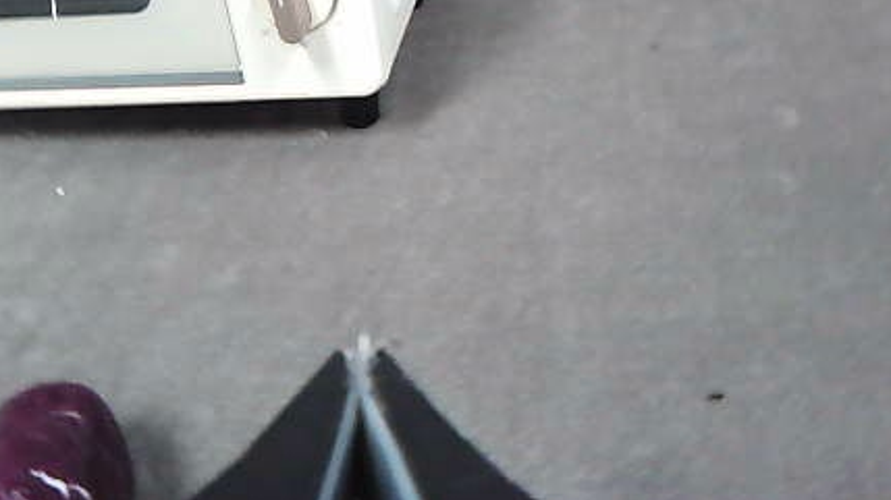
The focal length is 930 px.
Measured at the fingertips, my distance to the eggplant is 5.6 inches.
